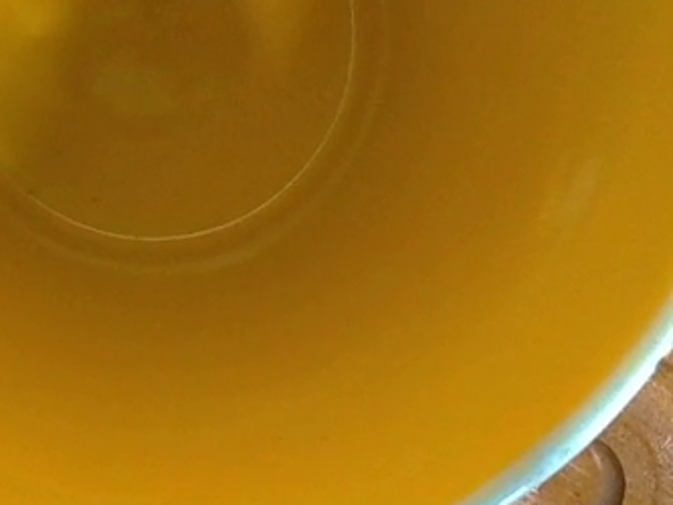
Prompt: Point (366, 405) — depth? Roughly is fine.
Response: 3 in

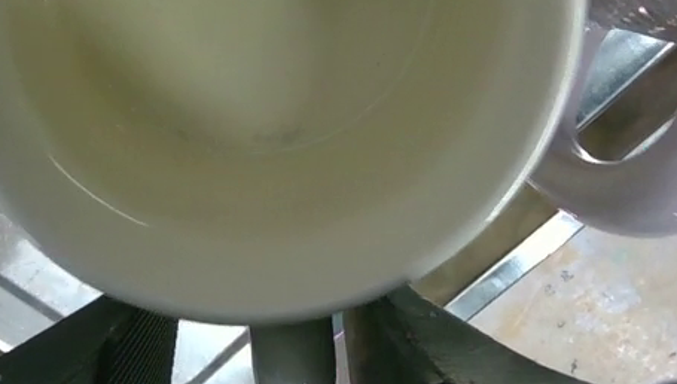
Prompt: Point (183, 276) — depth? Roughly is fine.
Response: 4 in

